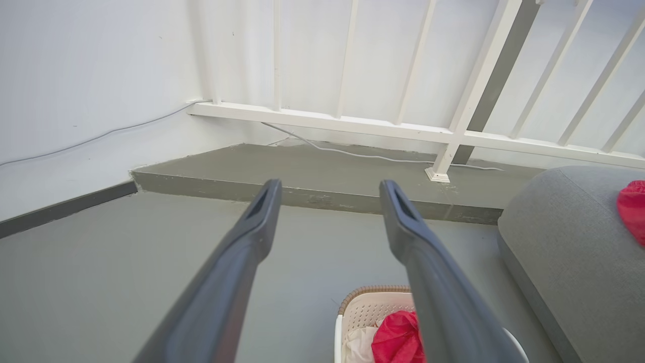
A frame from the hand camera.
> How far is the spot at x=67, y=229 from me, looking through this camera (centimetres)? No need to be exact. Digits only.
63
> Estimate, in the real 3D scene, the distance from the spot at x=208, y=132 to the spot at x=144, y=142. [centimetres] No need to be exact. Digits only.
19
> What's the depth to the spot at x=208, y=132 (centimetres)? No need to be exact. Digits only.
84
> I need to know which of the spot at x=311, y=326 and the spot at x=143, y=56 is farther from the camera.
spot at x=143, y=56
